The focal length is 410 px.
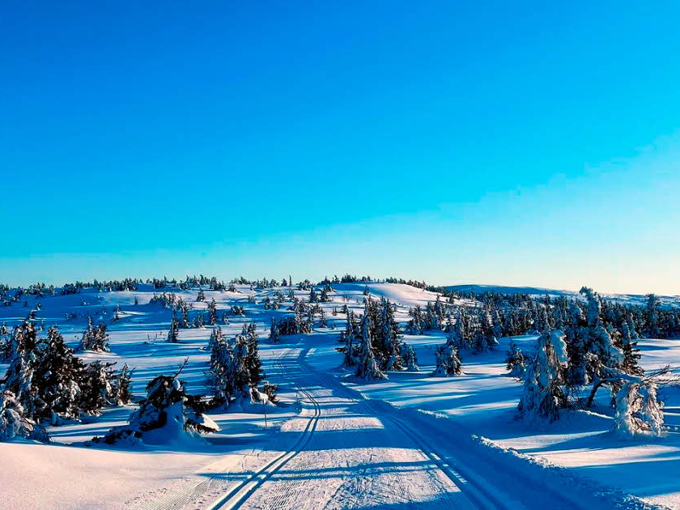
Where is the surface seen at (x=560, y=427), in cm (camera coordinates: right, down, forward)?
(997, 781, 1884)

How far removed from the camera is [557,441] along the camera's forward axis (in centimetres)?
1607

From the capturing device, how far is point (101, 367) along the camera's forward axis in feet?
118

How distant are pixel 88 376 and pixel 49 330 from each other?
521 cm

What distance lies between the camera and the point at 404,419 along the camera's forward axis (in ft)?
74.9

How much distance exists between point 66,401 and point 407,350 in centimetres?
4618

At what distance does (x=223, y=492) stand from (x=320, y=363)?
71185mm

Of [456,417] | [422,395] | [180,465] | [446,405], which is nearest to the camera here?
[180,465]

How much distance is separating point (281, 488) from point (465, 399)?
24995 mm

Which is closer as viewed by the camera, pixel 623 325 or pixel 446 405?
pixel 446 405

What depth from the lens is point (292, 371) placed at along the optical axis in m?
67.1

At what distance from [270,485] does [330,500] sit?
1953 mm

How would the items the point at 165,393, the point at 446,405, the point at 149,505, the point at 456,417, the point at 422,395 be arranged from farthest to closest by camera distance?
the point at 422,395 → the point at 446,405 → the point at 456,417 → the point at 165,393 → the point at 149,505

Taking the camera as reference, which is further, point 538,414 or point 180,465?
point 538,414

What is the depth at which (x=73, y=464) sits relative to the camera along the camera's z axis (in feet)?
33.4

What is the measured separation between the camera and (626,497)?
28.4ft

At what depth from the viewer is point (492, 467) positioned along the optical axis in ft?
39.1

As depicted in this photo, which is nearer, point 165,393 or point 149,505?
point 149,505

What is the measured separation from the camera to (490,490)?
9940 mm

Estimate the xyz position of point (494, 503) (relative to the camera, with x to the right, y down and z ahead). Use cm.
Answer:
(336, 542, 906)

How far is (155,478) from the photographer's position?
10.6 metres

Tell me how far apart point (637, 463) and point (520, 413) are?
8.60 metres

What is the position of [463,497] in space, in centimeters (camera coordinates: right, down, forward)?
(278, 547, 935)
